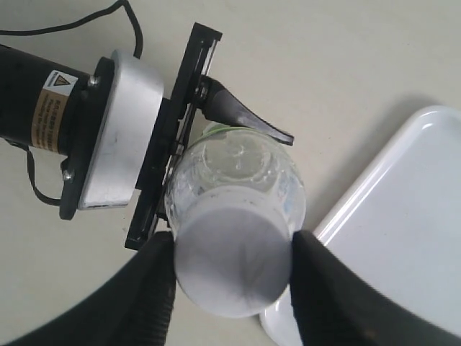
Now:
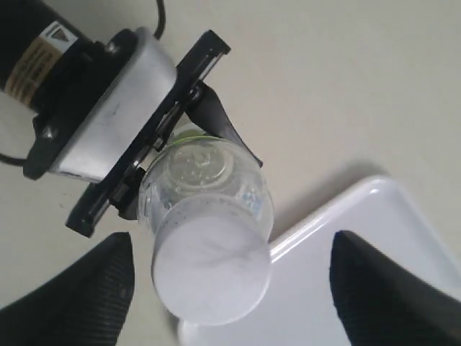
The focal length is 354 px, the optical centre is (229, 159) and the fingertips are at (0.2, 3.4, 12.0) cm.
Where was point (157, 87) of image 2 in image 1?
[147, 103]
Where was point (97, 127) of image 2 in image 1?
[106, 158]
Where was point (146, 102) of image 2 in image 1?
[142, 120]
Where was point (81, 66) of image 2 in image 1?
[81, 104]
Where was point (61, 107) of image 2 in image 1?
[73, 147]
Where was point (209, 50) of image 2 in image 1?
[201, 43]
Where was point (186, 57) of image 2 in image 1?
[185, 56]
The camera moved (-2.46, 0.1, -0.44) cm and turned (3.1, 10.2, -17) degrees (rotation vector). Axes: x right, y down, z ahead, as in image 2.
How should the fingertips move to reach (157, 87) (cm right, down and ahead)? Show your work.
In image 1: (147, 103)
Lens distortion: small
With the camera's turn undone = (147, 103) rotated by (-3.1, -10.2, 17) degrees = (98, 88)
Disparity in x = 98 - 157 = -59 px
Pixels from centre = 98 - 229 = -131 px
Depth = (focal length × move right - pixels from centre × move ahead) / disparity = (354 × (-2.46) - (-131) × (-0.44)) / (-59) = (-870.84 - 57.64) / (-59) = -928.48 / (-59) = 15.7 cm
Right of the camera = (x - centre x) × depth / focal length = (157 - 229) × 15.7 / 354 = -3.2 cm
Down from the camera = (y - centre y) × depth / focal length = (87 - 159) × 15.7 / 354 = -3.2 cm
From the fingertips = (right, down, depth) - fingertips = (-3.2, -3.2, 15.7) - (0.2, 3.4, 12.0) = (-3.4, -6.6, 3.7) cm
Between the fingers? no
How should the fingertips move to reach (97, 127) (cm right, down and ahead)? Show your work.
In image 1: (106, 158)
Lens distortion: small
With the camera's turn undone = (106, 158) rotated by (-3.1, -10.2, 17) degrees = (34, 129)
Disparity in x = 34 - 97 = -63 px
Pixels from centre = 34 - 229 = -195 px
Depth = (focal length × move right - pixels from centre × move ahead) / disparity = (354 × (-2.46) - (-195) × (-0.44)) / (-63) = (-870.84 - 85.8) / (-63) = -956.64 / (-63) = 15.2 cm
Right of the camera = (x - centre x) × depth / focal length = (97 - 229) × 15.2 / 354 = -5.7 cm
Down from the camera = (y - centre y) × depth / focal length = (127 - 159) × 15.2 / 354 = -1.4 cm
From the fingertips = (right, down, depth) - fingertips = (-5.7, -1.4, 15.2) - (0.2, 3.4, 12.0) = (-5.9, -4.8, 3.2) cm
Between the fingers? no
